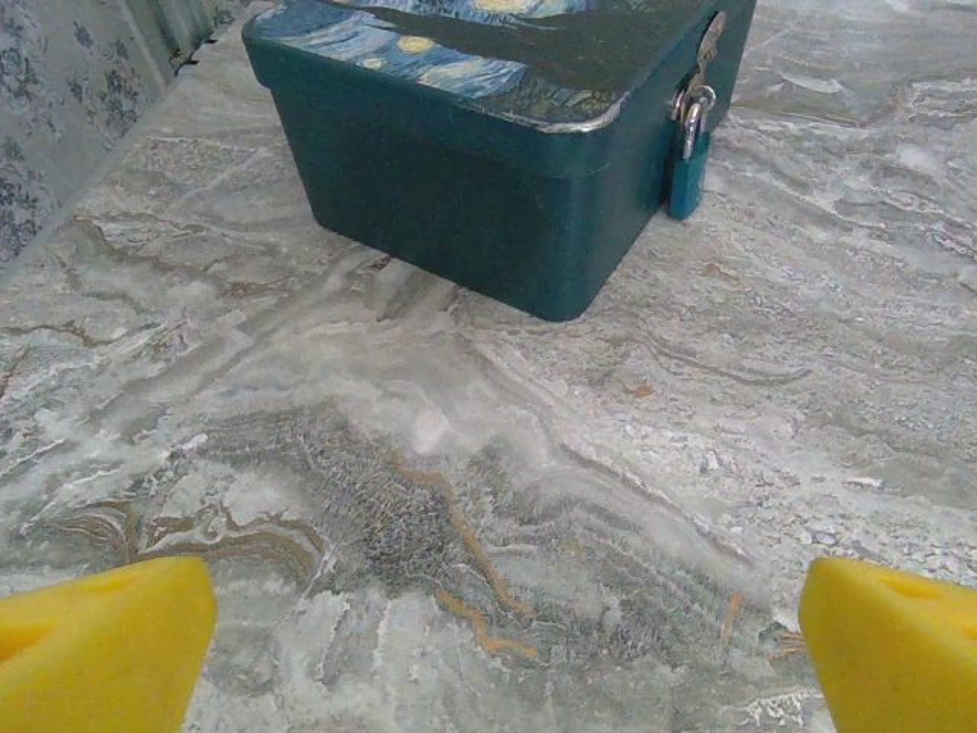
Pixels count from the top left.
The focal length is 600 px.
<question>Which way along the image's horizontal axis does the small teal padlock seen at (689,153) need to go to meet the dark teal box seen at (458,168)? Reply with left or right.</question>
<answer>Left</answer>
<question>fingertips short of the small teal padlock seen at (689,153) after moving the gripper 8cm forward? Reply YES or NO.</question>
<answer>YES</answer>
